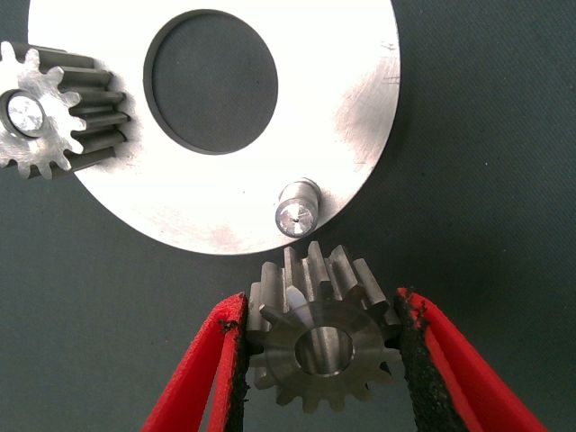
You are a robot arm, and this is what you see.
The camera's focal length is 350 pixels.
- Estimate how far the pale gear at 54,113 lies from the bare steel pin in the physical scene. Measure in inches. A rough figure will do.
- 3 inches.
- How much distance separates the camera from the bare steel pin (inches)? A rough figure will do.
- 5 inches.
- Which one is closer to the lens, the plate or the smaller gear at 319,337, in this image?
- The smaller gear.
